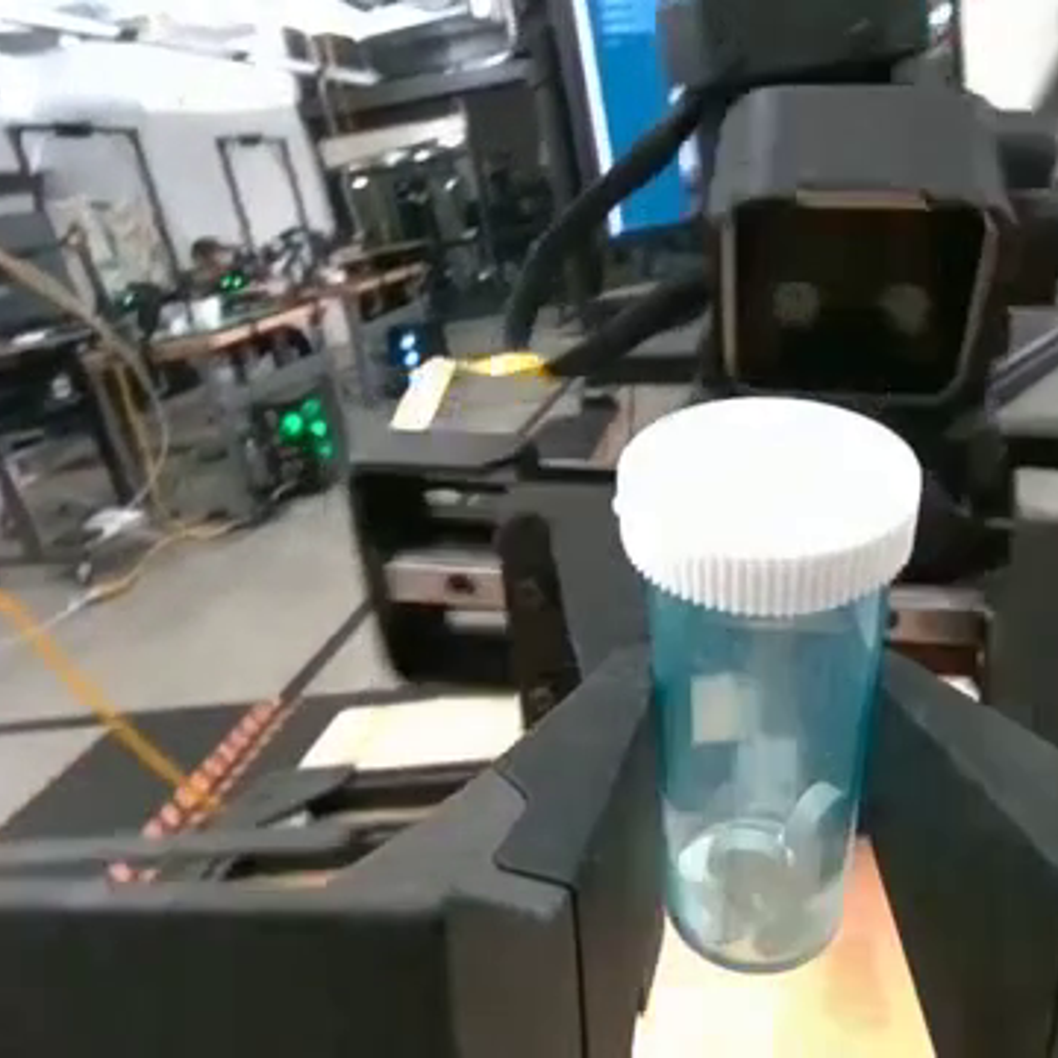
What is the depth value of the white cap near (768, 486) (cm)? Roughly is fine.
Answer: It's roughly 8 cm from the lens.
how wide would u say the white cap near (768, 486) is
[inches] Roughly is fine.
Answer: It's about 1 in across.
